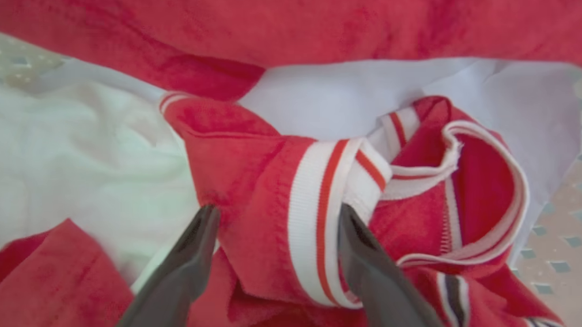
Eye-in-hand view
Measured from the camera, the point at 17,80 is 0.119 m away.
The distance between the lens and the point at 52,140 is 0.121 m.
From the viewpoint of this photo, the point at 361,101 is 0.161 m away.
The range from the camera to the point at 76,182 is 0.125 m.
In this image, the depth of the point at 560,198 is roughly 0.135 m.
The point at 238,97 is at a depth of 0.152 m.
